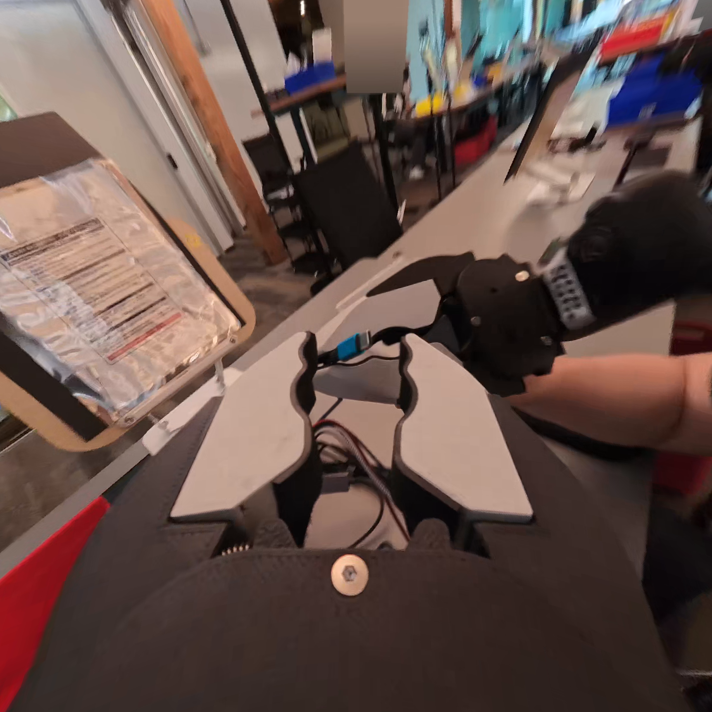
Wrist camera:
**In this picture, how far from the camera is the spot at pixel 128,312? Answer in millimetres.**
471

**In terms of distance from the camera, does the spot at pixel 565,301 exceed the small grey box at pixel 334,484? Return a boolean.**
false

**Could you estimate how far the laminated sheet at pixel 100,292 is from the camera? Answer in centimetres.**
45.1

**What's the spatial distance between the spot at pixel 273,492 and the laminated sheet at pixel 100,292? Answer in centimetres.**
53.2

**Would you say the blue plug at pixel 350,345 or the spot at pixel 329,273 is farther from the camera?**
spot at pixel 329,273

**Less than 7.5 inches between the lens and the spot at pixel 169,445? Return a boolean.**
true

